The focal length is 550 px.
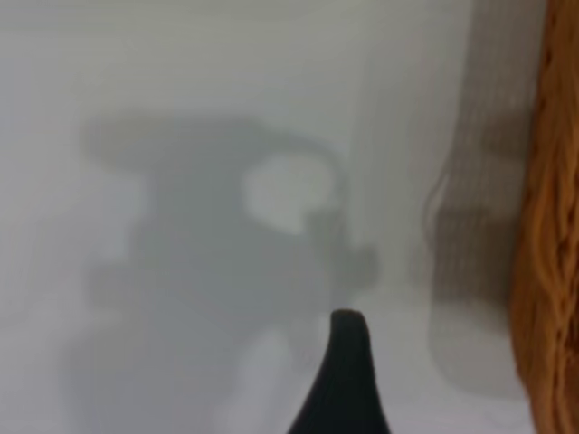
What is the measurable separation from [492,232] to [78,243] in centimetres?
23.4

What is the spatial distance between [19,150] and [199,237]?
3.99 inches

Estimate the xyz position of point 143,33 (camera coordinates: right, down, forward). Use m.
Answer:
(-0.080, -0.101, 0.295)

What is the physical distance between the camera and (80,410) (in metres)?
0.298

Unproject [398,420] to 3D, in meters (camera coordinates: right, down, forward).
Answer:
(0.060, 0.116, 0.327)

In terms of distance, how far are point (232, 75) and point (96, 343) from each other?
16.2 cm

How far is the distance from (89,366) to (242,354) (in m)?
0.081

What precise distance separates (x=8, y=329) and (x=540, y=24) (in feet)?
1.111

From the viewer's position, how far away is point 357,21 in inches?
12.31

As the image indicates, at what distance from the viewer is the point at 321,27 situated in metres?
0.310

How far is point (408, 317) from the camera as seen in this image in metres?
0.325

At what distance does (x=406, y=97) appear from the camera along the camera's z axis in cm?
31.9

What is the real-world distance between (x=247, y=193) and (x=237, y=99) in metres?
0.051

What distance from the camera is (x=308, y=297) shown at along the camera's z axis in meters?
0.315

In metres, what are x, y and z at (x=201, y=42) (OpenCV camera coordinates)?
(-0.051, -0.098, 0.300)

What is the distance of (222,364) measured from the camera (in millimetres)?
309

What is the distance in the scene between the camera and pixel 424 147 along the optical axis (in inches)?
12.66

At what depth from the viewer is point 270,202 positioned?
309mm
